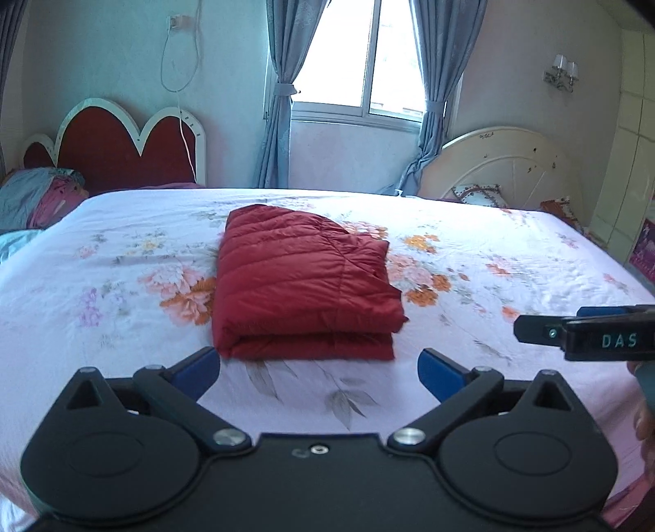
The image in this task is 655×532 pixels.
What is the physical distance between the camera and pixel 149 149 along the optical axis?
50.85 inches

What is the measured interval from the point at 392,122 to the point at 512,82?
2.981 feet

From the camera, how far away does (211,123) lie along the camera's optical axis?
1.35 metres

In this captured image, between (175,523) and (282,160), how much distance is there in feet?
4.90

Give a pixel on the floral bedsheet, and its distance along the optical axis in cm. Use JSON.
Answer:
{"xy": [491, 287], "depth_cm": 39.7}

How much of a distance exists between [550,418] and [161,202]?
78.9 centimetres

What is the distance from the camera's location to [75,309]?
1.013ft

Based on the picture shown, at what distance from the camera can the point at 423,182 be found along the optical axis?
5.346 ft

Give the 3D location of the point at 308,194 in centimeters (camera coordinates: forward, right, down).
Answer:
(80.0, -3.4, -22.7)

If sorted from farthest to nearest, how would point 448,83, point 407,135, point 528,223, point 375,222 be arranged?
point 407,135
point 448,83
point 528,223
point 375,222

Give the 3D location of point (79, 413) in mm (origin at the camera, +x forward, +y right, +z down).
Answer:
(55, -63, 35)

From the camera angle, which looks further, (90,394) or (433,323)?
(433,323)

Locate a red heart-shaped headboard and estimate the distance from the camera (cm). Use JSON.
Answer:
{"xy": [115, 147], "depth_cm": 122.9}

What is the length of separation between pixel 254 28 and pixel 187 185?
0.89 m

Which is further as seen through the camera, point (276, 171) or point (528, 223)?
point (276, 171)

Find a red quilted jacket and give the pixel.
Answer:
[303,287]

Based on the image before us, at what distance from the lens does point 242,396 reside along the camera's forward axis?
0.19 m

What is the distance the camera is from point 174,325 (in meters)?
0.33

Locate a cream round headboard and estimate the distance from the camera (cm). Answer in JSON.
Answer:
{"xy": [504, 168], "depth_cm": 162.7}

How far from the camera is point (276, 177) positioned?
4.726 ft

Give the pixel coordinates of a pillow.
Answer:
(37,197)

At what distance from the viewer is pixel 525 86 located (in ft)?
4.42
